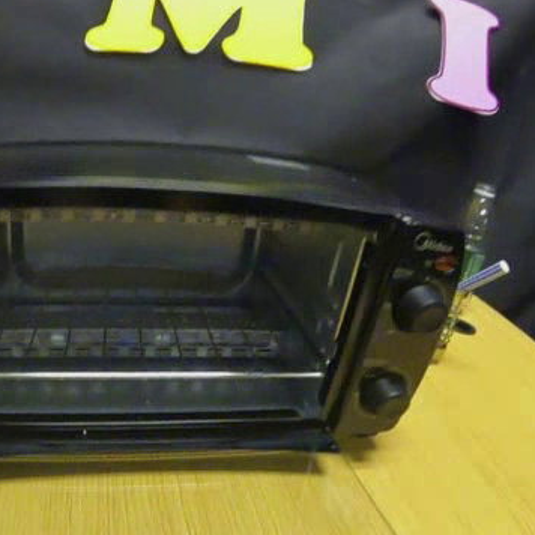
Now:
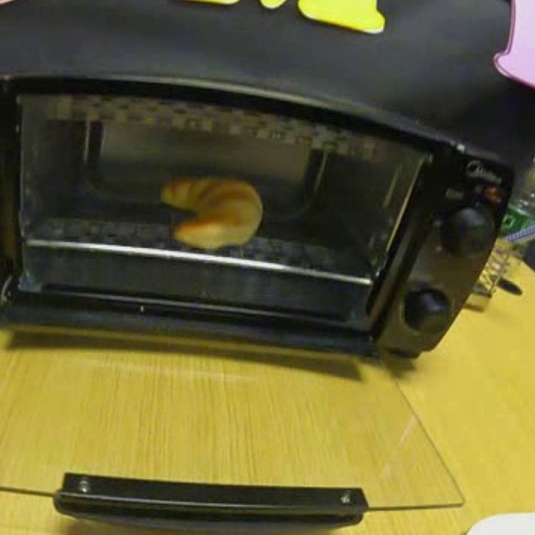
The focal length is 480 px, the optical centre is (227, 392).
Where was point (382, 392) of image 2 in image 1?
[344, 483]
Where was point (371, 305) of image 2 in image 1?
[325, 396]
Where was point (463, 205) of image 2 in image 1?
[413, 282]
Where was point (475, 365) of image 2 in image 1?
[437, 427]
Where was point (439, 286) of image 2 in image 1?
[395, 368]
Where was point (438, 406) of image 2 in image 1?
[403, 485]
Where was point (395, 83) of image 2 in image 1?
[328, 125]
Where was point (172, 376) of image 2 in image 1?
[126, 498]
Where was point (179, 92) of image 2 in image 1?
[87, 197]
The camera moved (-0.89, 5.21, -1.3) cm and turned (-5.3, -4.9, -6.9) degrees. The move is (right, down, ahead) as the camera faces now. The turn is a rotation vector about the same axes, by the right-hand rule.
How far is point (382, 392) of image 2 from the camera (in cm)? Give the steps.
In image 1: (344, 483)
Lens distortion: too large to triangulate
Depth by eye ≈ 32.5 cm
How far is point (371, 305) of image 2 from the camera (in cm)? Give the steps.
In image 1: (325, 396)
Lens distortion: too large to triangulate
Depth by eye ≈ 31.4 cm
